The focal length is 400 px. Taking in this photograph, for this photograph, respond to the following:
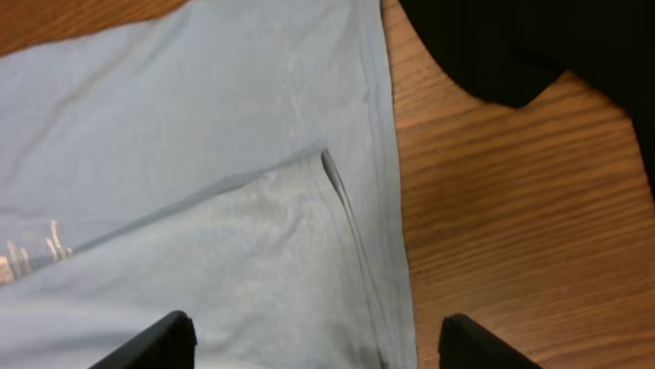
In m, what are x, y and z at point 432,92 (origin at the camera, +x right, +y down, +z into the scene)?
(0.062, -0.054, 0.236)

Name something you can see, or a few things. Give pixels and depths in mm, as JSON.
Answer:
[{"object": "black garment", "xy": [564, 32], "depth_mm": 211}, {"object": "cloth", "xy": [175, 191], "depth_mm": 276}]

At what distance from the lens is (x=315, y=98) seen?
9.79 inches

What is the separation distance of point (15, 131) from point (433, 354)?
1.132ft

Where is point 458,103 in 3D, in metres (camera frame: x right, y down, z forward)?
(0.076, -0.047, 0.234)

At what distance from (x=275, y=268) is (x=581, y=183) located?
19.5 cm

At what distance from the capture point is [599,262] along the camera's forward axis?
23.4 centimetres

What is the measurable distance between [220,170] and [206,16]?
10.0cm

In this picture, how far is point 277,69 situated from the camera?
25.0cm

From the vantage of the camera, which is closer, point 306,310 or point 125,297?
point 306,310

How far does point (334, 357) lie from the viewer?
0.274 meters

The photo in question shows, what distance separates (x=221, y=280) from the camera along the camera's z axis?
0.280 meters

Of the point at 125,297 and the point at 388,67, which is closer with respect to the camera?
the point at 388,67

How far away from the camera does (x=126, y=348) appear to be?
7.1 centimetres

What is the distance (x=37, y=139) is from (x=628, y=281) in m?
0.409

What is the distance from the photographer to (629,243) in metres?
0.230

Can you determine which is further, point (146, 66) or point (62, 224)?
point (62, 224)

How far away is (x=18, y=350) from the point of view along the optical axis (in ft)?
1.069
